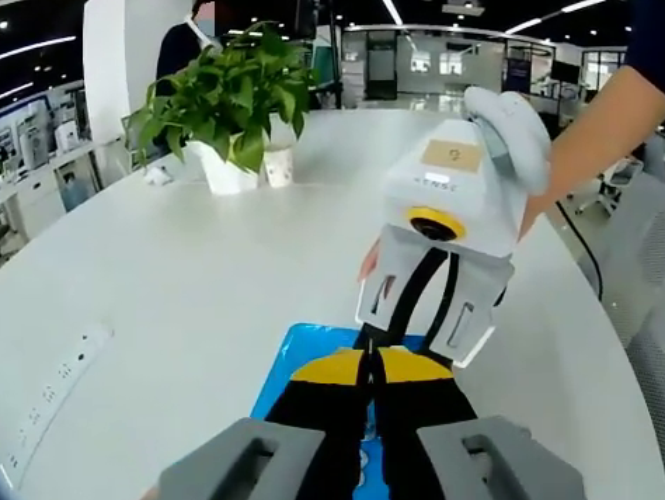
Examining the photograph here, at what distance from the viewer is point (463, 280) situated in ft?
0.53

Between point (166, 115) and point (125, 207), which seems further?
point (125, 207)

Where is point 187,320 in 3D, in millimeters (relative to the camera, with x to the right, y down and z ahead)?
(-166, 83, 303)

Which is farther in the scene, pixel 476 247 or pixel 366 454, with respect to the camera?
pixel 366 454

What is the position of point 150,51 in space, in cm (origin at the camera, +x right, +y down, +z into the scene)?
(-192.7, -188.5, 206.0)

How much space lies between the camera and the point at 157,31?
6.637 feet

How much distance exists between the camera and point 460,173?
11.1cm

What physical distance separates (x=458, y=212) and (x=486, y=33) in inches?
252.19

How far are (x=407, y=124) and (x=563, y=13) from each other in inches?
198.18

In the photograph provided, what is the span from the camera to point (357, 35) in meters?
4.73

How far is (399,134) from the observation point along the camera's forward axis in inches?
37.96

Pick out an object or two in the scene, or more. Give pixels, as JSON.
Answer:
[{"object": "potted plant", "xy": [230, 110]}, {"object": "blue container", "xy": [282, 385]}, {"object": "white power strip", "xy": [55, 396]}]

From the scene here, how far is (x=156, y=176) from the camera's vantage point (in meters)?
0.70

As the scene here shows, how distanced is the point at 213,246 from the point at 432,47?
237.36 inches

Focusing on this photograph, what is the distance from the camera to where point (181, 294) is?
34.1 cm

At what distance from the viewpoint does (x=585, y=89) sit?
3212mm

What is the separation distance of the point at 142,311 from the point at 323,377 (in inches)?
12.85

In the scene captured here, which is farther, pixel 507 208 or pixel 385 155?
pixel 385 155
